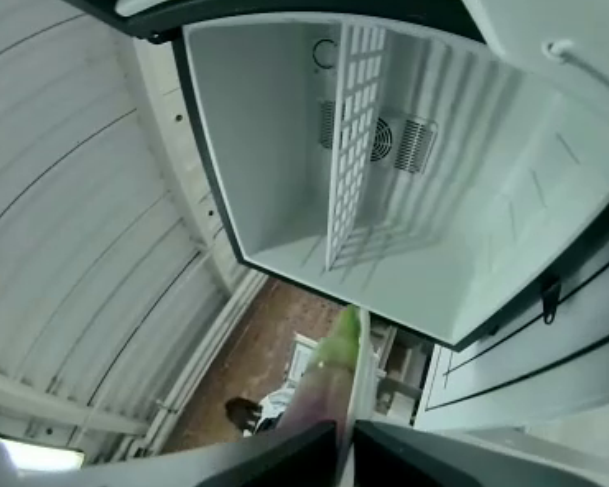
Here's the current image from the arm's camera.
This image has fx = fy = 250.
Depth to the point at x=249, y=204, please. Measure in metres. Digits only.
0.43
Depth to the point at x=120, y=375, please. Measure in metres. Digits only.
1.97
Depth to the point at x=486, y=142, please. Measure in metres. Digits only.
0.32
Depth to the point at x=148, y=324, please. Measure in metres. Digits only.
2.19
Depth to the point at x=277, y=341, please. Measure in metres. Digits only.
3.01
